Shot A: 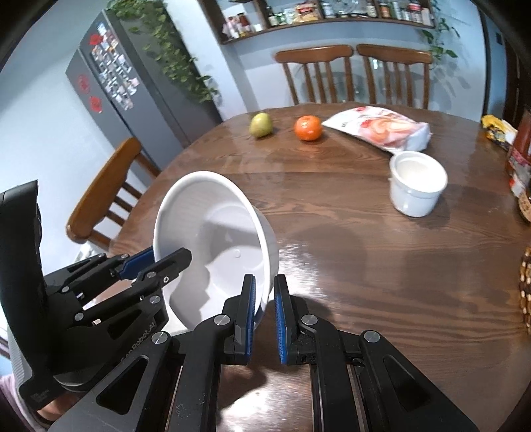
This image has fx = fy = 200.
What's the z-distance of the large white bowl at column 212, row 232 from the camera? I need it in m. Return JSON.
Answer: {"estimate_m": 0.18}
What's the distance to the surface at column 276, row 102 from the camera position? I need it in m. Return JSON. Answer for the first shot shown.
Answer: {"estimate_m": 1.32}
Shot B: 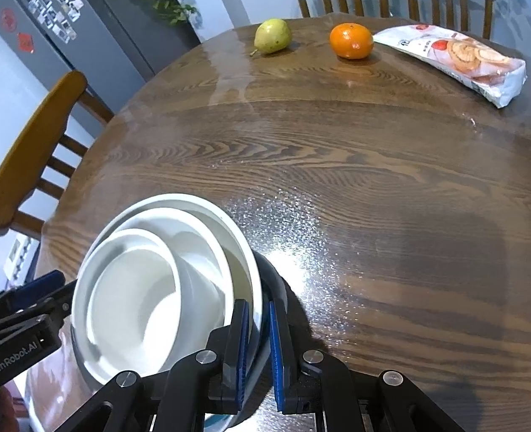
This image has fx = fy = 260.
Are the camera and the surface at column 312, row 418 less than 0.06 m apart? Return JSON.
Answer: {"estimate": false}
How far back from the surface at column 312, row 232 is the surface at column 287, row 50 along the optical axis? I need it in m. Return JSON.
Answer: {"estimate_m": 0.16}
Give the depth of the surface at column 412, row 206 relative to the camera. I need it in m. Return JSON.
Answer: {"estimate_m": 0.18}
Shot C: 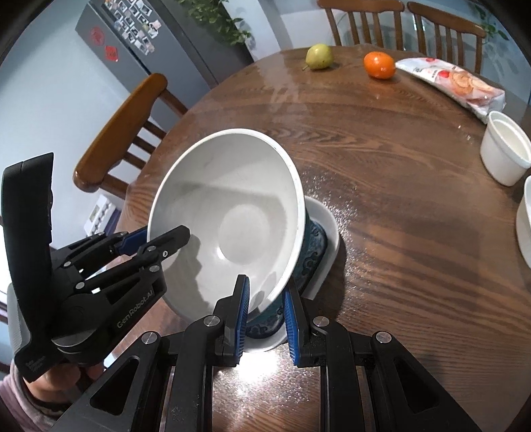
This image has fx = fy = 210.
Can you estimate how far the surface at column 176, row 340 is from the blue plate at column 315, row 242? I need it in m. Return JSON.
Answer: {"estimate_m": 0.13}
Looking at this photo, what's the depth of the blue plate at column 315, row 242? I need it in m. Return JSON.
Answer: {"estimate_m": 0.17}
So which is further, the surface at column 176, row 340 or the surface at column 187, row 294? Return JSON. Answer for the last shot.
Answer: {"estimate": "surface at column 187, row 294"}
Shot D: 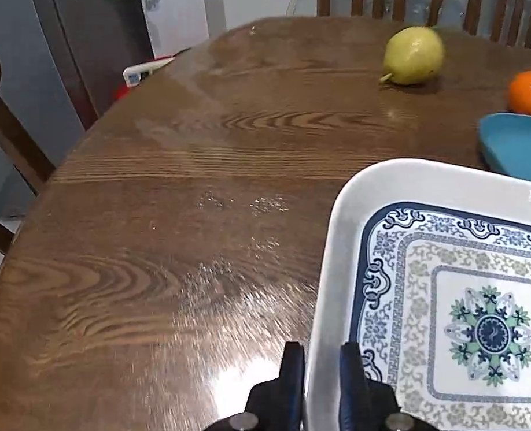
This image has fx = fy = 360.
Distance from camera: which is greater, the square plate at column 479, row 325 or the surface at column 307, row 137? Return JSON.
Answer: {"estimate": "surface at column 307, row 137"}
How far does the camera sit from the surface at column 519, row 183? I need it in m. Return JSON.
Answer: {"estimate_m": 0.14}
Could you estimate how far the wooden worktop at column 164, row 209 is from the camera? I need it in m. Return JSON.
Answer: {"estimate_m": 0.24}
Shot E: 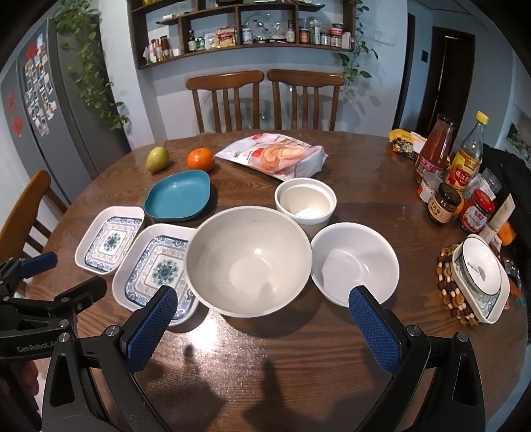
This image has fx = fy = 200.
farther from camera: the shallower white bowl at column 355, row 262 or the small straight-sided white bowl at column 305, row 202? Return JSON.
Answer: {"estimate": "small straight-sided white bowl"}
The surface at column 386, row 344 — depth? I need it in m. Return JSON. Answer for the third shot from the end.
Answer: {"estimate_m": 0.06}
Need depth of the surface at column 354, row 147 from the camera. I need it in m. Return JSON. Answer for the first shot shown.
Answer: {"estimate_m": 0.36}
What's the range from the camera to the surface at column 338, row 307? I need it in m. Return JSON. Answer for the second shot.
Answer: {"estimate_m": 0.16}
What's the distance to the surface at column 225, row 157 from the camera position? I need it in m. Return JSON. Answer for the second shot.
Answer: {"estimate_m": 0.26}
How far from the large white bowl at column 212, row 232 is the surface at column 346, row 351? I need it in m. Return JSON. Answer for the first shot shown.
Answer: {"estimate_m": 0.14}
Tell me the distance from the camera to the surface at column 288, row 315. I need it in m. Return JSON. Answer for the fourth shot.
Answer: {"estimate_m": 0.18}
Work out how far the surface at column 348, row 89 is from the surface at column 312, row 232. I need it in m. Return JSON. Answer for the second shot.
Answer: {"estimate_m": 0.19}
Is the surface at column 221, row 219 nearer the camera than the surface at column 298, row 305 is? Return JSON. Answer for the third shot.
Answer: {"estimate": false}
